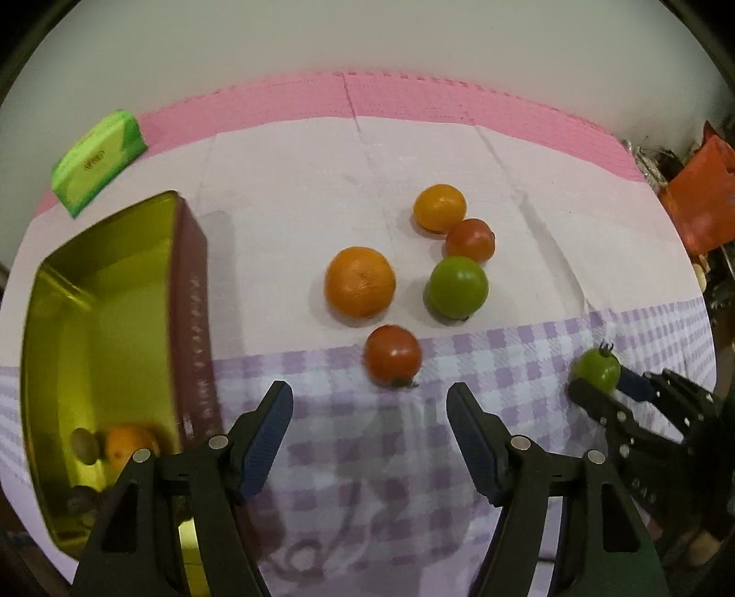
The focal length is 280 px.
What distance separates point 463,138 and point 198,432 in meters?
0.339

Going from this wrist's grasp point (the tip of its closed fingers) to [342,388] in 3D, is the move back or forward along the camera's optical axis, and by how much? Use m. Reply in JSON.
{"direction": "forward", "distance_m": 0.020}

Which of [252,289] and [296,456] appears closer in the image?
[296,456]

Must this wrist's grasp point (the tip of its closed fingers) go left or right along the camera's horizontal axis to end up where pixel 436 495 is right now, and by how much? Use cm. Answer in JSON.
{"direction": "right", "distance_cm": 3.8}

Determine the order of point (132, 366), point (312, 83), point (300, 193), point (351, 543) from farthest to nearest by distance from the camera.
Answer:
point (312, 83) > point (300, 193) > point (132, 366) > point (351, 543)

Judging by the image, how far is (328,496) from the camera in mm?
127

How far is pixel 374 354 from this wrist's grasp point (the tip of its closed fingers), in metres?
0.015

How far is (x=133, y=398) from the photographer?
0.131m

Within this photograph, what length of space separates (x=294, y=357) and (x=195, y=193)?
17.4 centimetres

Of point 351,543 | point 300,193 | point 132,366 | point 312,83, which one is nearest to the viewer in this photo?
point 351,543

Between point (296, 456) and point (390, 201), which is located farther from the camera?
point (390, 201)

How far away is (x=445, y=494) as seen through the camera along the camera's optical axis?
13.2cm

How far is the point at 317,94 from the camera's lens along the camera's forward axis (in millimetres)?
272

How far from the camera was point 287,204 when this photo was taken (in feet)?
0.649

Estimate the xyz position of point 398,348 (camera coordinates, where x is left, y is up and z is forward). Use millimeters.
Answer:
(-14, -19, 137)

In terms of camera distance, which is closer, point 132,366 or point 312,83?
point 132,366

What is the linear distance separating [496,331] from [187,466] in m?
0.179

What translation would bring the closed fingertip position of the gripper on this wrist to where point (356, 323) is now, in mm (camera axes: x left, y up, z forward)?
(7, 27, 36)

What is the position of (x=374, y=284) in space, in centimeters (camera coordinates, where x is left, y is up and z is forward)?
(-0.3, 1.3, 14.6)

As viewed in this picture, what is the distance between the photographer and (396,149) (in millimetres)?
234

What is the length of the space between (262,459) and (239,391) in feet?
0.257

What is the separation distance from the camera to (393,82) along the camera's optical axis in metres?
0.299

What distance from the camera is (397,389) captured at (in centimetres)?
15.4

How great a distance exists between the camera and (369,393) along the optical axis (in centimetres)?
15.1

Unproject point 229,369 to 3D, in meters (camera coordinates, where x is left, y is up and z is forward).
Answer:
(0.081, -0.035, 0.148)

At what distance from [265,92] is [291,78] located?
52mm

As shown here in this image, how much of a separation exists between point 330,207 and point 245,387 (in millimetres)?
138
